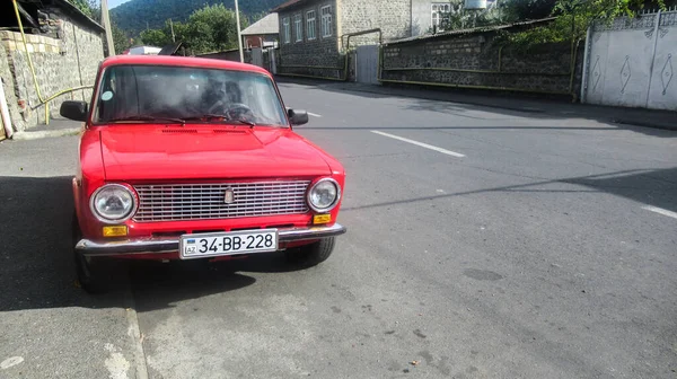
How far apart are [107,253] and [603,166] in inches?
276

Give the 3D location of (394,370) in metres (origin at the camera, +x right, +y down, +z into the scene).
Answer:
(0.30, 0.98, 2.85)

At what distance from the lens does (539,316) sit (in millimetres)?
3436

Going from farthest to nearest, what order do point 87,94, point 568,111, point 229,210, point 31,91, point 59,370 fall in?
1. point 87,94
2. point 568,111
3. point 31,91
4. point 229,210
5. point 59,370

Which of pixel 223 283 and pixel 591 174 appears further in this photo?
pixel 591 174

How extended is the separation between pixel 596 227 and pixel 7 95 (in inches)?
427

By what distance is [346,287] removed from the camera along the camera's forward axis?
153 inches

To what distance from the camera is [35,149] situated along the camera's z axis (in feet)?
31.1

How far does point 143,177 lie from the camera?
10.4 feet

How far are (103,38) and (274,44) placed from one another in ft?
101

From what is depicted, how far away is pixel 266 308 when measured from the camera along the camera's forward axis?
357 centimetres

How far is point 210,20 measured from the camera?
7312 centimetres

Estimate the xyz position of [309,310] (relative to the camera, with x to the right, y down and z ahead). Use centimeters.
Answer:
(-19, 81, 353)

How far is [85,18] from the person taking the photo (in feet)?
70.0

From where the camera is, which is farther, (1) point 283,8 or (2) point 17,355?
(1) point 283,8

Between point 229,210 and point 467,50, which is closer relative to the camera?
point 229,210

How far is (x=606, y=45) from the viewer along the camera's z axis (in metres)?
15.4

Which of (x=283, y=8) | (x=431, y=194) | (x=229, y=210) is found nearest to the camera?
(x=229, y=210)

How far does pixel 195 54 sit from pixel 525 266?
67.0 metres

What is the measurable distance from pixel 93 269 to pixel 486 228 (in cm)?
350

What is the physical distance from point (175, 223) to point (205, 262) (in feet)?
3.55

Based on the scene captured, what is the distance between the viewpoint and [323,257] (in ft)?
13.7

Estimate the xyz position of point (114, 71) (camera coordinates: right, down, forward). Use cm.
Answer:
(-189, -99, 445)
